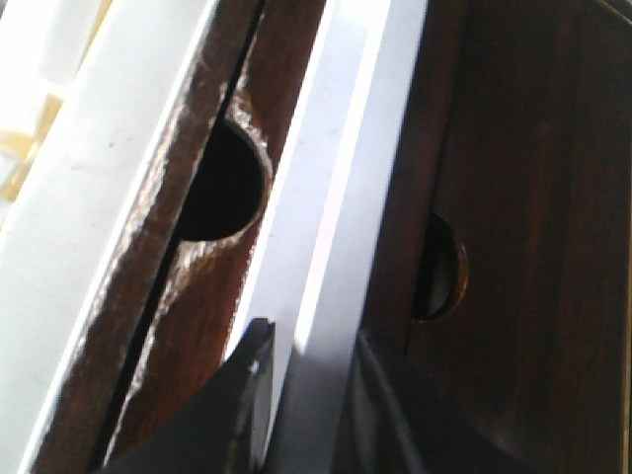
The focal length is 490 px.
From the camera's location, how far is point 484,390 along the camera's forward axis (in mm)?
169

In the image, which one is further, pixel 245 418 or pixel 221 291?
pixel 221 291

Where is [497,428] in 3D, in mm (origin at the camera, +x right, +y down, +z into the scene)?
(62, 72, 168)

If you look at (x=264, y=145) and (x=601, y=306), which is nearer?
(x=264, y=145)

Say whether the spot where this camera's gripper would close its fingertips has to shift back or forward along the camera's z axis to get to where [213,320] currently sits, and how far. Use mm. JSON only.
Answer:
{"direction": "forward", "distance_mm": 21}

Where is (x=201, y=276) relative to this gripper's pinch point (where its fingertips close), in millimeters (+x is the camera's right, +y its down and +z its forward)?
(-32, -16, 22)

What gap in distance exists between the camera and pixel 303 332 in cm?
9.8

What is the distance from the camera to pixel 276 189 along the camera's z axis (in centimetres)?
13.6

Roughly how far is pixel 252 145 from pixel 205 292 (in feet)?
0.156

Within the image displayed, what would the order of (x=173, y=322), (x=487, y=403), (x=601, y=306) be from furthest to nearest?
(x=601, y=306) → (x=487, y=403) → (x=173, y=322)

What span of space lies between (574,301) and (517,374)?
4.0cm

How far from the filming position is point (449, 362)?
0.544 ft

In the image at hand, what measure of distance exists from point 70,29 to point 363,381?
131mm

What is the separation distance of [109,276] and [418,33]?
0.101 m

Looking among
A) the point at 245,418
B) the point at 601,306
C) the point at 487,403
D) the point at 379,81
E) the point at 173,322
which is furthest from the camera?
the point at 601,306

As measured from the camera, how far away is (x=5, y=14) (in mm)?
145

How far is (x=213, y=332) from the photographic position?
5.38 inches

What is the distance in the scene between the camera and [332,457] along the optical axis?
0.094 metres

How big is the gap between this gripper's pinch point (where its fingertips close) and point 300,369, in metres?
0.022

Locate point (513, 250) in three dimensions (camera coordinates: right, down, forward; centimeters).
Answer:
(7.4, 1.2, 18.4)

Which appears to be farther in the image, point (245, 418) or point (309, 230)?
point (309, 230)

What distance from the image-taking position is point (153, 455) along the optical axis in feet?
0.197

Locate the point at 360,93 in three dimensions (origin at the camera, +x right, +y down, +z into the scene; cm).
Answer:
(1.0, -2.8, 11.2)

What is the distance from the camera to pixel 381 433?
0.233 ft

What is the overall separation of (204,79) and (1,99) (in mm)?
57

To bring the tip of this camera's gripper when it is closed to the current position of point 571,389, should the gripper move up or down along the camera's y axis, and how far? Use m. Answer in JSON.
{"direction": "down", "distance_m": 0.031}

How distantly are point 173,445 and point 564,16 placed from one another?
0.777 ft
